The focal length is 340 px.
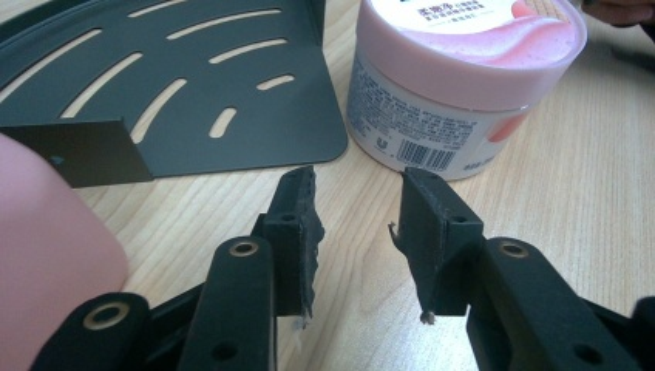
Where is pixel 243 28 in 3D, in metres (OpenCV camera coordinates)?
(-0.060, -0.112, 0.239)

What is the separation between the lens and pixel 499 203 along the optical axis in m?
0.170

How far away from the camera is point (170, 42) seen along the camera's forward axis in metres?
0.223

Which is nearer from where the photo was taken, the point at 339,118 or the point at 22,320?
the point at 22,320

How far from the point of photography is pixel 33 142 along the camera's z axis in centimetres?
13.2

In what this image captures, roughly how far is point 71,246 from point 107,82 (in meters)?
0.136

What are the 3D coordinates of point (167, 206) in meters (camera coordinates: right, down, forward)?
(-0.073, 0.010, 0.153)

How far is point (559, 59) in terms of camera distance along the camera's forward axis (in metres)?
0.125

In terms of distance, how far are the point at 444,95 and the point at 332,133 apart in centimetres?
7.0

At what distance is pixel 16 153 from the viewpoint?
0.084m

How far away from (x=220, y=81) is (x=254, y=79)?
0.81 inches

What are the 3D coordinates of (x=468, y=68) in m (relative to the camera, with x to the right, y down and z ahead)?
(0.052, -0.042, 0.120)

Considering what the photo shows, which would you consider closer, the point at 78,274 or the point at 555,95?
the point at 78,274

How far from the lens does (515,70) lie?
0.390 feet

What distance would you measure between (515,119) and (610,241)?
3.26 inches

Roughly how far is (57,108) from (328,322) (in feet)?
0.604

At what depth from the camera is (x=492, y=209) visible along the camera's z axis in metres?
0.168

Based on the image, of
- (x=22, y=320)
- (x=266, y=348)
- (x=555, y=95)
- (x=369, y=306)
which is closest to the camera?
(x=266, y=348)

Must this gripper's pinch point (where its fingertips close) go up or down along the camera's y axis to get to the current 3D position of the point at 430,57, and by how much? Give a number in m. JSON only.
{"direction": "up", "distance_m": 0.053}

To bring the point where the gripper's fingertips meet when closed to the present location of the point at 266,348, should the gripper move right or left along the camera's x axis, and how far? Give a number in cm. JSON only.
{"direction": "left", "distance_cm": 1.9}

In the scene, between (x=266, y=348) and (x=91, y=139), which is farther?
(x=91, y=139)

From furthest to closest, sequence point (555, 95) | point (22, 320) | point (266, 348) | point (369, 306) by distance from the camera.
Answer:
point (555, 95) > point (369, 306) > point (22, 320) > point (266, 348)

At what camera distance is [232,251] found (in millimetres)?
71

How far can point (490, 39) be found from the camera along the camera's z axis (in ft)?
0.419

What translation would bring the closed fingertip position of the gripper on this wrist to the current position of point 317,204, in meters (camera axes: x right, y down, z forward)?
(-0.015, 0.003, 0.047)

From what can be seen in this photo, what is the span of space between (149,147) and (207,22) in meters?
0.121

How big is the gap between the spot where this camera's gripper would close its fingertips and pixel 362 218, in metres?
0.046
